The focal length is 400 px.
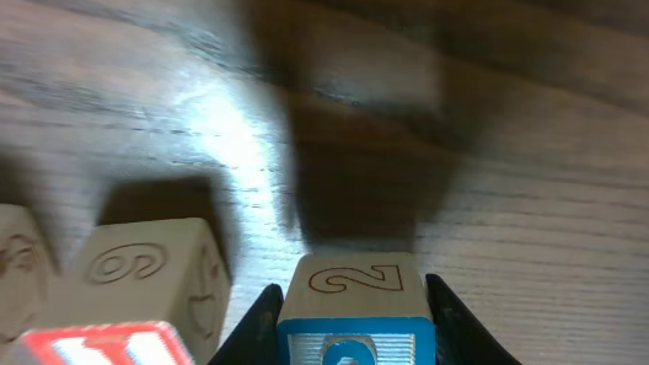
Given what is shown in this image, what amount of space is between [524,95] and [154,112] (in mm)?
79

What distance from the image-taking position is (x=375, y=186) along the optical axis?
9.7cm

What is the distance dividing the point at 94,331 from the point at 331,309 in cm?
4.6

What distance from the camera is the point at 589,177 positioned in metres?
0.096

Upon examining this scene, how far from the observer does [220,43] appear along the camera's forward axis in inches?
3.00

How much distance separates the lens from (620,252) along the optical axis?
0.112m

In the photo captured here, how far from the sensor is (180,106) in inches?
3.31

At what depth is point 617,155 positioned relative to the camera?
0.092 meters

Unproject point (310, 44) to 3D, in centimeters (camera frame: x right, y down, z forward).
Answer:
(-0.3, -2.7, 7.6)

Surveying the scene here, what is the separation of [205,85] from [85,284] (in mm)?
50

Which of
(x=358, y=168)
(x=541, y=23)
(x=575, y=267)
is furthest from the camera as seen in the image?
(x=575, y=267)

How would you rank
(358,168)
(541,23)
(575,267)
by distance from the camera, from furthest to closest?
(575,267)
(358,168)
(541,23)

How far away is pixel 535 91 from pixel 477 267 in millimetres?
55

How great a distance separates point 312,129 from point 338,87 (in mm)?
11

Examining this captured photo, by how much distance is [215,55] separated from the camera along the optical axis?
7.8 centimetres

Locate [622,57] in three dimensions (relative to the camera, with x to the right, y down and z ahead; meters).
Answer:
(0.061, -0.026, 0.077)

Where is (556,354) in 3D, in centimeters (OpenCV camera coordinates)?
(8.5, 6.3, 14.4)

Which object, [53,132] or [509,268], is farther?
[509,268]

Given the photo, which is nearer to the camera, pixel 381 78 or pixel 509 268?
pixel 381 78

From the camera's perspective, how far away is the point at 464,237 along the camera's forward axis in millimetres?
108

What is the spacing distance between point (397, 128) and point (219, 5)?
4.4 cm

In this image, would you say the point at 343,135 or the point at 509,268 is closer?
the point at 343,135

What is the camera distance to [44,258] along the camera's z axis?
109 millimetres
